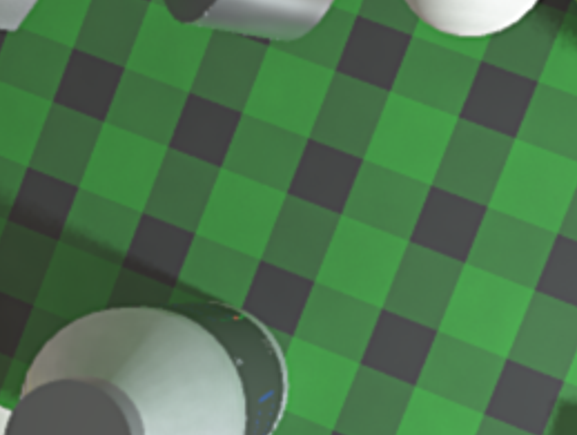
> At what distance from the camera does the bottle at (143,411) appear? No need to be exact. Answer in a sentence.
The bottle at (143,411) has a depth from the camera of 30 cm.
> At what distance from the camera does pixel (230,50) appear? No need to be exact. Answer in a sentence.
Pixel (230,50) has a depth from the camera of 46 cm.
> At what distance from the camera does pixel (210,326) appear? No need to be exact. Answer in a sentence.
Pixel (210,326) has a depth from the camera of 36 cm.
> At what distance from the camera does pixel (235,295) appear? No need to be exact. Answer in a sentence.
Pixel (235,295) has a depth from the camera of 46 cm.
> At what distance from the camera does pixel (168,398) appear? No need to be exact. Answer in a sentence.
Pixel (168,398) has a depth from the camera of 31 cm.
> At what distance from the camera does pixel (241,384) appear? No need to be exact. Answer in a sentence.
Pixel (241,384) has a depth from the camera of 35 cm.
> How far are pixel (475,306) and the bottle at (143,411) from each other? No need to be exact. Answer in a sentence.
Between pixel (475,306) and the bottle at (143,411), the distance is 18 cm.
